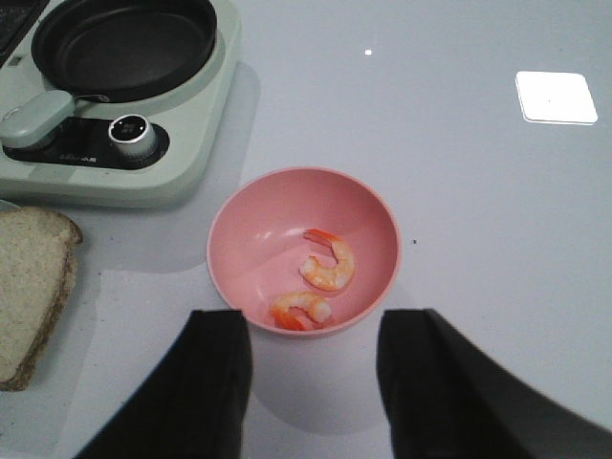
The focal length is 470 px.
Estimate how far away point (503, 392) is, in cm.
7.8
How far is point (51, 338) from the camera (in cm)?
35.6
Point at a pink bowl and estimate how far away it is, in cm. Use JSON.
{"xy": [258, 249], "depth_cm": 36.4}
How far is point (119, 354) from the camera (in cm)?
34.6
